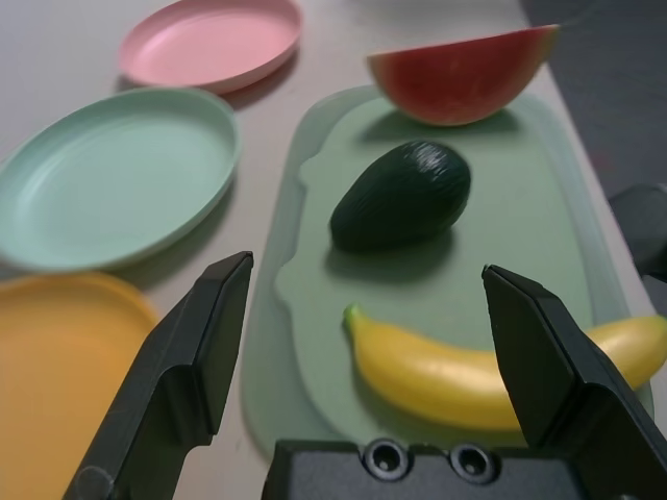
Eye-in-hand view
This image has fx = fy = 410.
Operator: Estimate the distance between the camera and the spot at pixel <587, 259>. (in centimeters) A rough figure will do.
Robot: It's roughly 26 centimeters from the lens.
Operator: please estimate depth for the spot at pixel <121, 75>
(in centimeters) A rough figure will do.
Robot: That's 44 centimeters.
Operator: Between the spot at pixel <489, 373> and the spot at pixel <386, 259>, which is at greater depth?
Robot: The spot at pixel <386, 259> lies farther out.
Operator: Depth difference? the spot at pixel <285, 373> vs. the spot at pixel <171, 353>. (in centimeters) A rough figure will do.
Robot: 15 centimeters, approximately.
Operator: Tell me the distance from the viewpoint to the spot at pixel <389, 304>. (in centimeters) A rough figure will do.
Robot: About 25 centimeters from the camera.
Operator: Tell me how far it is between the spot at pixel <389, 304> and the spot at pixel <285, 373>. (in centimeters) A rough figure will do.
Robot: Around 7 centimeters.
